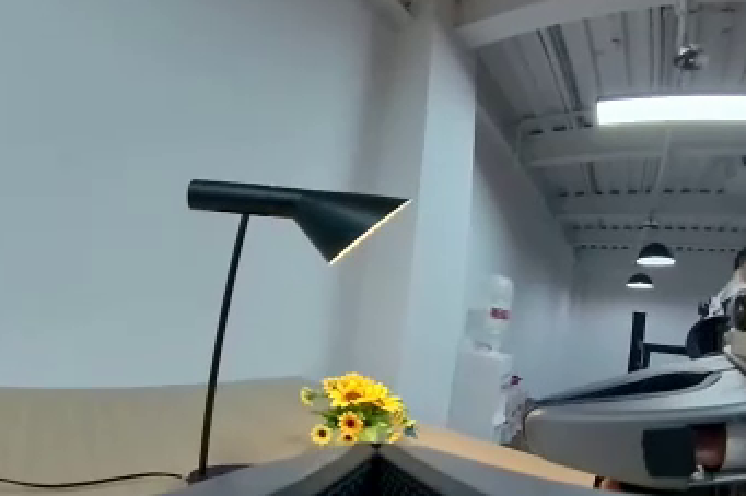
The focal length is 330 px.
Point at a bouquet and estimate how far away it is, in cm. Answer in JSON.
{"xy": [355, 422], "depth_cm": 48.0}
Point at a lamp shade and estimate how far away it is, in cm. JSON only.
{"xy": [657, 254], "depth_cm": 331.9}
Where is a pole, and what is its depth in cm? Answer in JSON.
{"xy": [243, 215], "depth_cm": 43.1}
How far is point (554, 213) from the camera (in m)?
4.594
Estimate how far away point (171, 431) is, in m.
0.565
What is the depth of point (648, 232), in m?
4.358
